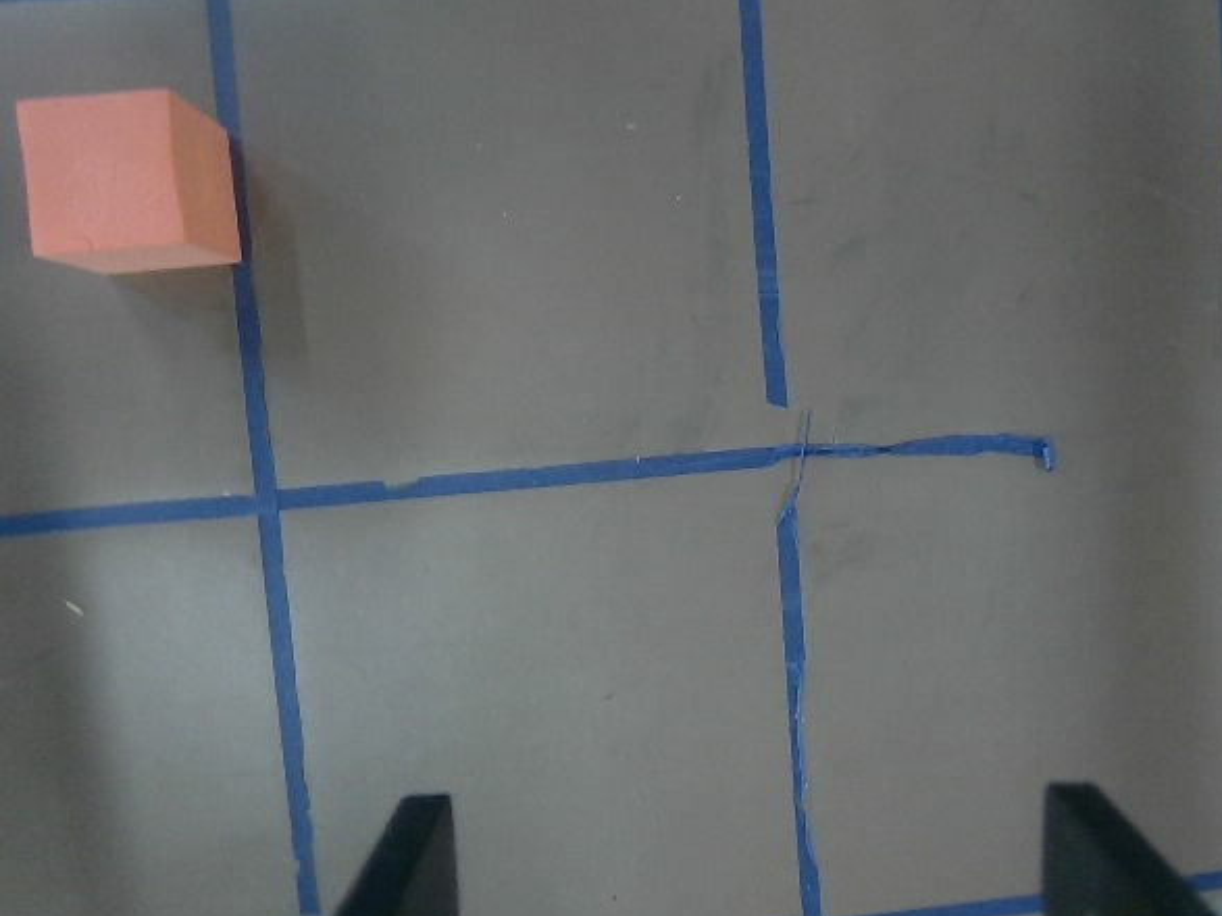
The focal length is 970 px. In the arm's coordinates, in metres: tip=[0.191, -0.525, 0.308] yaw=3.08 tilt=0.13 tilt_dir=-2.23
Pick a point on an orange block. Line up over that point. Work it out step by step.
Orange block: pixel (128, 169)
Spot straight below the gripper: (654, 586)
Offset right in the image ≈ -0.208 m
Offset up in the image ≈ 0.180 m
Image right, in the arm's axes = (cos(yaw), sin(yaw)) = (cos(3.08), sin(3.08)) = (-0.998, 0.062)
Image up, in the arm's axes = (-sin(yaw), cos(yaw)) = (-0.062, -0.998)
Move = offset right × image right + offset up × image up = -0.208 × (-0.998, 0.062) + 0.180 × (-0.062, -0.998) = (0.196, -0.193) m
Goal = tip + move = (0.191, -0.525) + (0.196, -0.193) = (0.387, -0.718) m
Length of the move = √(0.196² + (-0.193)²) = 0.275 m
Lined up already (within 0.02 m)? 0.275 ≥ 0.02, so no
